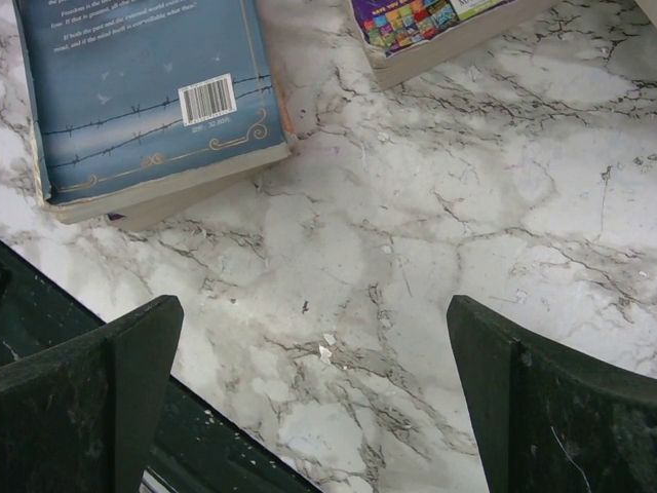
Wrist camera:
the blue book at pixel (160, 118) depth along approach from fingertips (inches): 5.1
lateral move to align with the blue book at pixel (160, 118) (inches): left: 3.4
